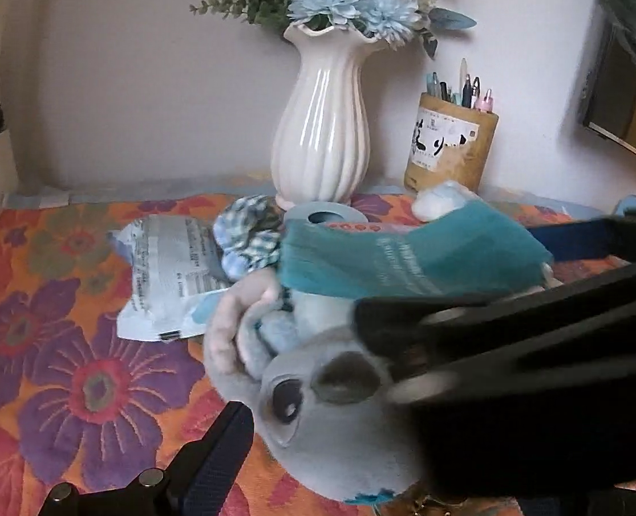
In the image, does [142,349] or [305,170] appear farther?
[305,170]

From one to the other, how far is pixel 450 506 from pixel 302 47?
1.069 feet

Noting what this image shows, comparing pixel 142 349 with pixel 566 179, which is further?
pixel 566 179

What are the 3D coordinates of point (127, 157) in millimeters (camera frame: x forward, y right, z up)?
(360, -227, 125)

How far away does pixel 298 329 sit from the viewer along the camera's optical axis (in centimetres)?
14.2

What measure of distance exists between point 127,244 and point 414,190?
32.0 cm

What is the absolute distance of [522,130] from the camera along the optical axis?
44.9 centimetres

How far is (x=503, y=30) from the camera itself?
0.35m

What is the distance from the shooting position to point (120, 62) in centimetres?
29.8

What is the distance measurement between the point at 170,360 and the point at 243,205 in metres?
0.09

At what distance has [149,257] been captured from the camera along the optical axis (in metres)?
0.17

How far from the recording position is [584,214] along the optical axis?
0.51 m

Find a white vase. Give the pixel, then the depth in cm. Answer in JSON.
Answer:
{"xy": [323, 120], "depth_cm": 27.3}

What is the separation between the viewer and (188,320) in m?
0.17

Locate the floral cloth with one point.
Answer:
(57, 388)

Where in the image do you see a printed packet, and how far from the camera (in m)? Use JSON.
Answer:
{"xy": [166, 279], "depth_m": 0.165}

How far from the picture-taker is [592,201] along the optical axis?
562 millimetres

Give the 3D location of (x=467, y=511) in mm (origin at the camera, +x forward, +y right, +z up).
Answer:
(111, 62, -108)

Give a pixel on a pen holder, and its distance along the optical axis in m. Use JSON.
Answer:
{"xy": [452, 148], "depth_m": 0.360}

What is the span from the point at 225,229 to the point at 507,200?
0.42 m

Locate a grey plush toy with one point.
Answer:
(325, 422)

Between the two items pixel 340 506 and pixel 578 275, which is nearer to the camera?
pixel 340 506

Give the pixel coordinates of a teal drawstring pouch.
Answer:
[406, 268]
